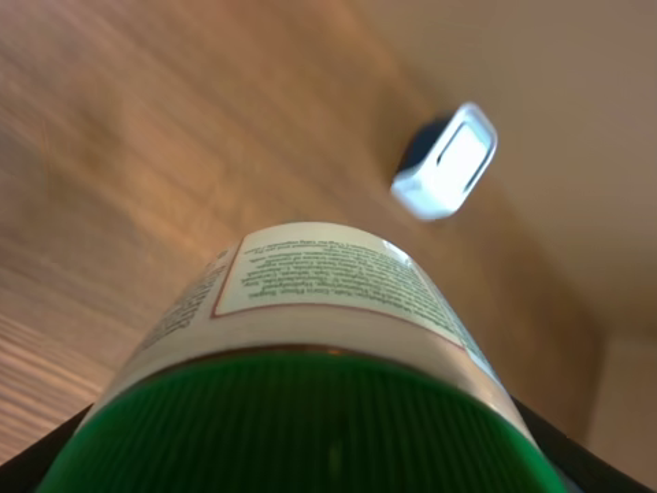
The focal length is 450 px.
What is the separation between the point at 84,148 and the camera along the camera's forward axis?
0.37 metres

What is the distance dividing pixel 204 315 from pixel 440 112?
2.142ft

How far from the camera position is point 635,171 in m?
0.61

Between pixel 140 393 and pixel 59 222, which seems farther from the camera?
pixel 59 222

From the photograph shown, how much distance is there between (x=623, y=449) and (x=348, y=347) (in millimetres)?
1089

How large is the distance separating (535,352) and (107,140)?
2.573 feet

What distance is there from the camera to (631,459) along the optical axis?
88.4cm

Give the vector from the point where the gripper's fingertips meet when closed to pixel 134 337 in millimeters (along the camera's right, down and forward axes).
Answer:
(-168, 48, 293)

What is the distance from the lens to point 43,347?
1.124 ft

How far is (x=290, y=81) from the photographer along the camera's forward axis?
509mm

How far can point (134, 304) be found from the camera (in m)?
0.39

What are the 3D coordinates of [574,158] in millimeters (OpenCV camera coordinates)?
(341, -123, 634)

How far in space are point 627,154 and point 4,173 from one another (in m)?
0.69

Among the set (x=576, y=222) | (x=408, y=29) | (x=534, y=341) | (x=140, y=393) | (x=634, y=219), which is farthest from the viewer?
(x=534, y=341)

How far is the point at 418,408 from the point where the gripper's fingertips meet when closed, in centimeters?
4.2

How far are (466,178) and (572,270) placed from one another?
0.43 metres

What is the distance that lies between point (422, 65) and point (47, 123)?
0.46m

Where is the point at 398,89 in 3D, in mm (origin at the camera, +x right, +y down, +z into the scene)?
(97, -218, 623)

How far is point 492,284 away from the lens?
0.75 metres

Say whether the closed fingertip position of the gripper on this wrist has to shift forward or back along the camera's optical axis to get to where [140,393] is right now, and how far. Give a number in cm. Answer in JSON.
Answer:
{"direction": "back", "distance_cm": 3.4}

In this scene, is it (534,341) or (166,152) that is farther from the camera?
(534,341)

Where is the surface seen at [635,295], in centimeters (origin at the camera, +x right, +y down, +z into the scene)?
(57.6, 9.1, 85.9)

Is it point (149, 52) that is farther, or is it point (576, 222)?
point (576, 222)

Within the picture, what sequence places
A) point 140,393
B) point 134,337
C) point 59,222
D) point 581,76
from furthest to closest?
point 581,76 > point 134,337 > point 59,222 > point 140,393

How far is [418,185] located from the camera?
567 mm

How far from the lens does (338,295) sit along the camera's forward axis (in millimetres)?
76

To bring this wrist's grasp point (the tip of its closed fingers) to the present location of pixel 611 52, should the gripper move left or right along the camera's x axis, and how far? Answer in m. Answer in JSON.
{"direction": "right", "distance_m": 0.307}
